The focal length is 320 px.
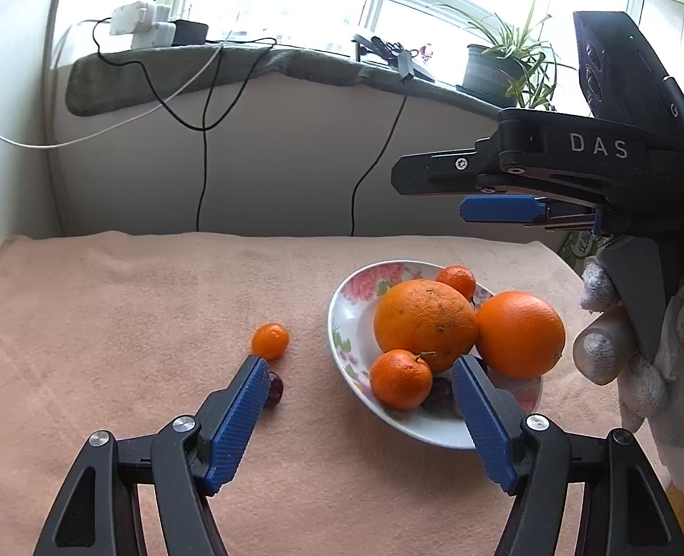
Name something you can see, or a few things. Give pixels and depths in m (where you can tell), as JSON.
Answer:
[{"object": "peach towel", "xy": [135, 321], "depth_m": 0.207}, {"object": "potted plant", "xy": [501, 62]}, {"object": "small kumquat", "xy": [270, 340], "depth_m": 0.207}, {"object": "dark cherry", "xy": [275, 388]}, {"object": "floral plate", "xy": [349, 318], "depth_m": 0.229}, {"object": "grey-covered sill", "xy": [212, 67], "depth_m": 0.306}]

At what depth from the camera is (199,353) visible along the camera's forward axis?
204mm

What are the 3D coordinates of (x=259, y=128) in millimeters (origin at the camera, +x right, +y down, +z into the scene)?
(-111, -195, 374)

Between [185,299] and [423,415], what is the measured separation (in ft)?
0.652

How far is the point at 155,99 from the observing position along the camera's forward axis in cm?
30.6

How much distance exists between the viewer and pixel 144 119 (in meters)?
0.317

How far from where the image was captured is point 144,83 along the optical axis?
11.32 inches

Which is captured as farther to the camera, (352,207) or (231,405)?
(352,207)

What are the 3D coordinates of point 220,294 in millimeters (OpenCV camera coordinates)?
(-100, 14, 250)

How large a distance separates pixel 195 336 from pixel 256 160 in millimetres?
275

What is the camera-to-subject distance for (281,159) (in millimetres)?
410

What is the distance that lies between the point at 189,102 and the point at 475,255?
421 millimetres

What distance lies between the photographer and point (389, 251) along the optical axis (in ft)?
1.156

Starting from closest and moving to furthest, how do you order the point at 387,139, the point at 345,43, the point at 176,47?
1. the point at 176,47
2. the point at 387,139
3. the point at 345,43

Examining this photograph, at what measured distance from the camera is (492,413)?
0.246 feet

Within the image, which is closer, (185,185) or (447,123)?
(185,185)

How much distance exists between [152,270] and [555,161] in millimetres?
294

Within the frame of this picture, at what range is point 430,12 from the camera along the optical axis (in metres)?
0.872
